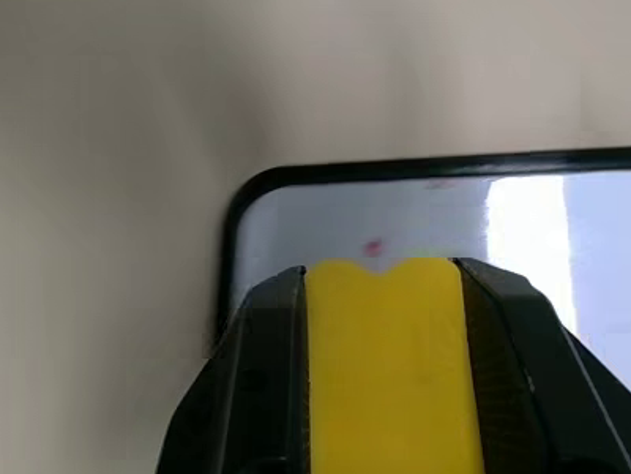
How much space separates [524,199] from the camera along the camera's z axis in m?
0.113

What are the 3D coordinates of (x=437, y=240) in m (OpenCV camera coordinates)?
(0.022, 0.001, 0.114)

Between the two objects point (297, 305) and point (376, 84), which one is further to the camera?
point (376, 84)

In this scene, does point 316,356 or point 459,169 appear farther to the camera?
point 459,169

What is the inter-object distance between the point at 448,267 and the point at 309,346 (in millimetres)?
25

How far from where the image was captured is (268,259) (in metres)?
0.117

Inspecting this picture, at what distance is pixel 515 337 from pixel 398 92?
80 millimetres

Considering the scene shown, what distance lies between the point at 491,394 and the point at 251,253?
0.184ft

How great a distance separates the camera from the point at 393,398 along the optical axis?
80 mm

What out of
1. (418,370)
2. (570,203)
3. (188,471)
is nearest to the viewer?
(188,471)

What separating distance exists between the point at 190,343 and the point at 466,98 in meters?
0.079

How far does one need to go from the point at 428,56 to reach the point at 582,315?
0.222 feet

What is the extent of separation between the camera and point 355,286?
0.091 meters

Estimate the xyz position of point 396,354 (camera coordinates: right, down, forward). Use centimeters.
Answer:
(1.1, 1.6, 8.4)

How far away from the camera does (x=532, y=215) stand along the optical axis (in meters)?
0.112

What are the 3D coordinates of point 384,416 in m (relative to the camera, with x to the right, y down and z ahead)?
(0.009, 0.023, 0.078)

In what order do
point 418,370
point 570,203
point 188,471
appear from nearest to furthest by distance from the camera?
point 188,471 < point 418,370 < point 570,203

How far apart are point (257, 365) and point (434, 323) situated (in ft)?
0.092

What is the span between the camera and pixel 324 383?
0.080m

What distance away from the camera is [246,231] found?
0.390 ft

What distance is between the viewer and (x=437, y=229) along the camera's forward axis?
0.376ft

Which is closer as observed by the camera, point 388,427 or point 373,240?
point 388,427

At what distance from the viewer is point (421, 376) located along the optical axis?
0.082m
